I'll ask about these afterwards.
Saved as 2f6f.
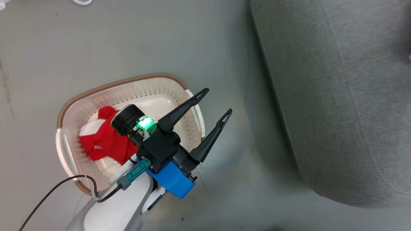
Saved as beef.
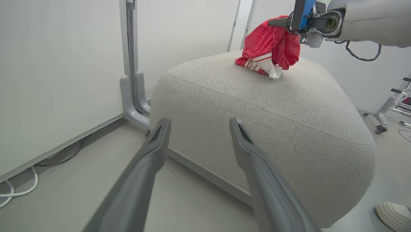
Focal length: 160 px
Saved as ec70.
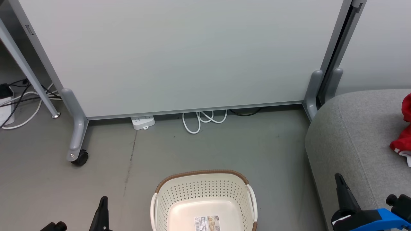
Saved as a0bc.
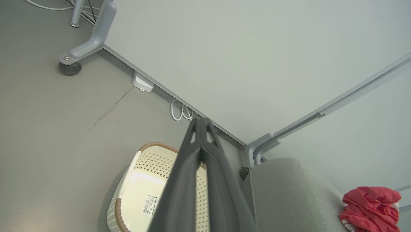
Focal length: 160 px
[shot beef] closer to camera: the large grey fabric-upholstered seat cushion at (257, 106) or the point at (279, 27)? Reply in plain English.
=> It looks like the large grey fabric-upholstered seat cushion at (257, 106) is nearer.
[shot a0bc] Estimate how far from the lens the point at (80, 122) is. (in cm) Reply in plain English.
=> The point at (80, 122) sits about 48.8 centimeters away.
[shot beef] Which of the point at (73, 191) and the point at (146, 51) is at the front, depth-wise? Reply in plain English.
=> The nearer one is the point at (73, 191).
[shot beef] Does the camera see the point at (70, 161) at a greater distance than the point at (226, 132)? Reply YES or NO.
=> YES
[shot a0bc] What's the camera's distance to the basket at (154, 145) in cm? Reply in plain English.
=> Maybe 44.6 centimeters.
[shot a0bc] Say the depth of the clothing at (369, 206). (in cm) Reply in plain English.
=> 44.1 centimeters, roughly.
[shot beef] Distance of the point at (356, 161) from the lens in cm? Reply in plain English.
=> The depth is 26.5 centimeters.
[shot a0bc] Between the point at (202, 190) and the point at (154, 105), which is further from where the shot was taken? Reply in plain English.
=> The point at (154, 105), I'd say.
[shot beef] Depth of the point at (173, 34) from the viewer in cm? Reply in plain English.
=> 76.9 centimeters or so.
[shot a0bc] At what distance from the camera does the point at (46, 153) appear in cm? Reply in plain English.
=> Approximately 38.7 centimeters.
